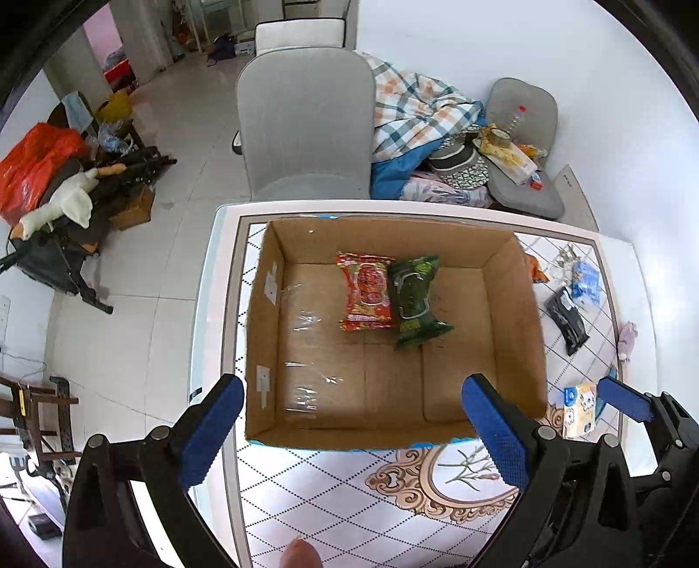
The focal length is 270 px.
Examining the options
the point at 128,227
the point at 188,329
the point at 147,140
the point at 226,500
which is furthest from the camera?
the point at 147,140

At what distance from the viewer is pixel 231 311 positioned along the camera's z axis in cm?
38.0

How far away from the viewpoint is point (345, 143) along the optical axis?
69.9 centimetres

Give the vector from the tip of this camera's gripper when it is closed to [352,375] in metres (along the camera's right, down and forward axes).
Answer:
(0.001, 0.071, 0.221)

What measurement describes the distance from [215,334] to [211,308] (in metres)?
0.042

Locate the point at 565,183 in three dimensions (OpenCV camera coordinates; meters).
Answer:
(0.977, -0.519, 0.847)

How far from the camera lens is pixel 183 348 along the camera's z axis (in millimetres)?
1049

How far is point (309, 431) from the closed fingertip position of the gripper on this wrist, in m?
0.221

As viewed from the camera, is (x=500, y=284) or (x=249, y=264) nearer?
(x=500, y=284)

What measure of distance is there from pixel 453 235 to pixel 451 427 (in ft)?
0.822

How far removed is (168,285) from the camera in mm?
1138

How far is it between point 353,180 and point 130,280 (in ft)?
4.370

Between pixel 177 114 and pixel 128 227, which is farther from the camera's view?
pixel 177 114

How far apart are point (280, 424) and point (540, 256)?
1.808 feet

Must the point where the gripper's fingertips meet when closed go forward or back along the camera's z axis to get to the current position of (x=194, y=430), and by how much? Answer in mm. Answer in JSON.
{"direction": "back", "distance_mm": 64}

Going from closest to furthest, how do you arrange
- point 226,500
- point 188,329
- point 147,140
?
point 226,500 < point 188,329 < point 147,140

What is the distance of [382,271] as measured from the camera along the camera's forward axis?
37.7cm

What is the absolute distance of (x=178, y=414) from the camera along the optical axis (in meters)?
0.948

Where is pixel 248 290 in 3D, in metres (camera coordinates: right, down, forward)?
(-0.159, -0.010, 0.393)

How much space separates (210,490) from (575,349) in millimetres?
676

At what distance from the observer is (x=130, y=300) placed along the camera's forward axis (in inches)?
43.16

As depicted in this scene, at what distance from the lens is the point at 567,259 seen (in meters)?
0.445

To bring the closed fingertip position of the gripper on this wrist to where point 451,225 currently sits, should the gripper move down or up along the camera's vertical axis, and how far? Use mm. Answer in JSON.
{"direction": "up", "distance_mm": 126}

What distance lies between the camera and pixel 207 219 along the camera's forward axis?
1.266m

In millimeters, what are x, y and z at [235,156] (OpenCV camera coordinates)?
(-742, -897, 1426)

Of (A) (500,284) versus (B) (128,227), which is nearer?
(A) (500,284)

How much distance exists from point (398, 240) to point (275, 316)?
0.634 ft
